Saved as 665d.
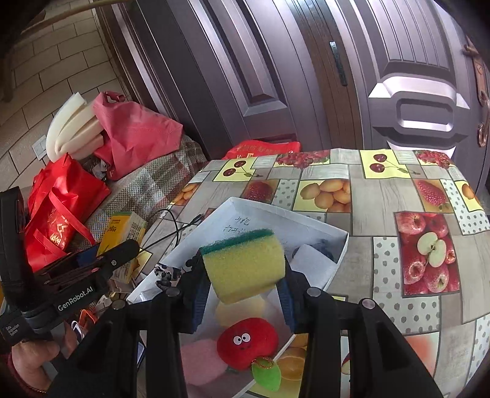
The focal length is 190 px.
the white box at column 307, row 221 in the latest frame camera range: 28cm
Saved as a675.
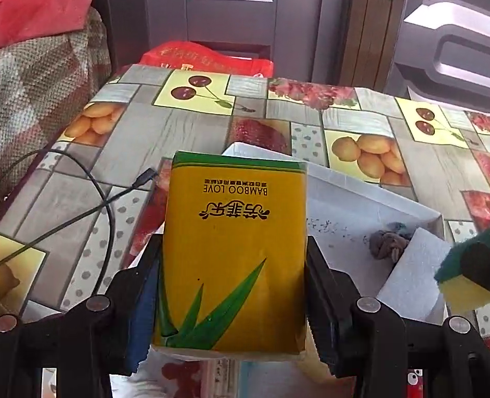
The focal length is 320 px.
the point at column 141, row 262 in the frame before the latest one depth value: 40cm
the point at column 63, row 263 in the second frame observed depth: 28cm
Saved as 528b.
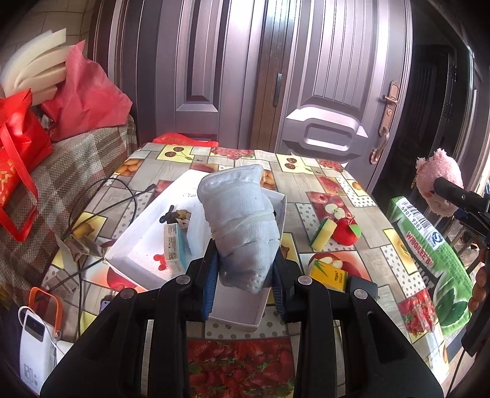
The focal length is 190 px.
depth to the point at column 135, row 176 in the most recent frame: 47cm
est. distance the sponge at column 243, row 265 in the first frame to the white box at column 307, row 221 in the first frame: 22cm
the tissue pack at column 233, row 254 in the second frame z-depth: 10cm
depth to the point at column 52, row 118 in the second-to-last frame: 45cm
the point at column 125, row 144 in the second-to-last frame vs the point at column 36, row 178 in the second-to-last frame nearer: the point at column 36, row 178 in the second-to-last frame
